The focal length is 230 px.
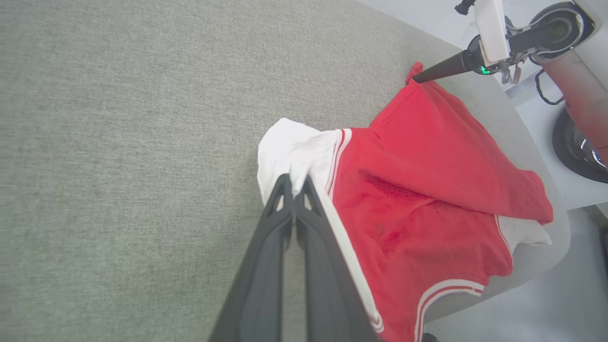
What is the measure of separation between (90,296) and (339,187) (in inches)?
7.15

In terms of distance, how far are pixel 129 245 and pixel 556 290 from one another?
5.167 ft

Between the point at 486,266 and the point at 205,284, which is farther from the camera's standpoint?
the point at 486,266

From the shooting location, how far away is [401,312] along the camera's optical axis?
0.20m

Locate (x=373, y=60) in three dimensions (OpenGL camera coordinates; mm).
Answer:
(99, 144, -324)

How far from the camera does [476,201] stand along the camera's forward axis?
0.27 metres

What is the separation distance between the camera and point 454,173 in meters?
0.29

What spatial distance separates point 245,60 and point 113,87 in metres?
0.11

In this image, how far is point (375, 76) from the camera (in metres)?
0.31

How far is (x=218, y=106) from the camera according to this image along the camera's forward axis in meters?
0.20

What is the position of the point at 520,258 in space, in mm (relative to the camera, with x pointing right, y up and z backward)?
(334, -146, -340)

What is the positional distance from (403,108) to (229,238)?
0.26 m

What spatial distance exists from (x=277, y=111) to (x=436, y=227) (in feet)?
0.68

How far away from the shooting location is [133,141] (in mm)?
161

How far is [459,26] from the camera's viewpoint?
68.6cm

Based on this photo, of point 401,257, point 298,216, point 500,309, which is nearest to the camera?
point 298,216

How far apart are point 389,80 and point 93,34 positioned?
0.32m

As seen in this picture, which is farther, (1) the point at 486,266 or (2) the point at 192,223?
(1) the point at 486,266

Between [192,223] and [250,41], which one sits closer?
[192,223]

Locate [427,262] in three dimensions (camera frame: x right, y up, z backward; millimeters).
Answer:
(126, -101, -233)

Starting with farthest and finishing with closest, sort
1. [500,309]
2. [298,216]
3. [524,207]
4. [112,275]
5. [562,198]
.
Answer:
[500,309]
[562,198]
[524,207]
[112,275]
[298,216]

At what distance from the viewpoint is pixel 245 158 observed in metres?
0.19

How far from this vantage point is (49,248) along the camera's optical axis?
127mm
